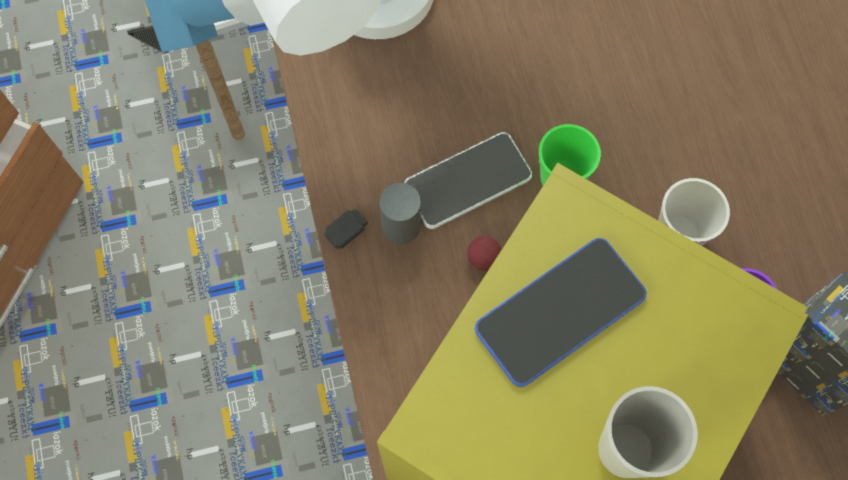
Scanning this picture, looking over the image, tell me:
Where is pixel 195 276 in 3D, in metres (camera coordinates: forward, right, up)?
(2.178, -0.468, -0.075)

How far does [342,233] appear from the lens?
47.81 inches

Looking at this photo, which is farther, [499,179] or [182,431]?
[182,431]

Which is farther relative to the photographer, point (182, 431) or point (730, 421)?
point (182, 431)

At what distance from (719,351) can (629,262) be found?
106mm

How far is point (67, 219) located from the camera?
2.22 meters

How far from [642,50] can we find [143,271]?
125.2cm

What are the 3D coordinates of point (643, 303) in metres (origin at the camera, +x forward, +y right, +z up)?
(0.908, 0.187, -0.054)

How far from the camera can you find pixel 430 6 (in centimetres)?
131.4

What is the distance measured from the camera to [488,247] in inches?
46.50

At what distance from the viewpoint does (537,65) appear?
51.09 inches

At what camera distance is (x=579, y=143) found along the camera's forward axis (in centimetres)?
121.1

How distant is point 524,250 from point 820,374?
38.7 centimetres

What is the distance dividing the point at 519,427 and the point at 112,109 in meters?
1.67

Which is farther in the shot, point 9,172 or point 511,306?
point 9,172

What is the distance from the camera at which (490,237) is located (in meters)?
1.19

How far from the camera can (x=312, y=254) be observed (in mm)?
2194
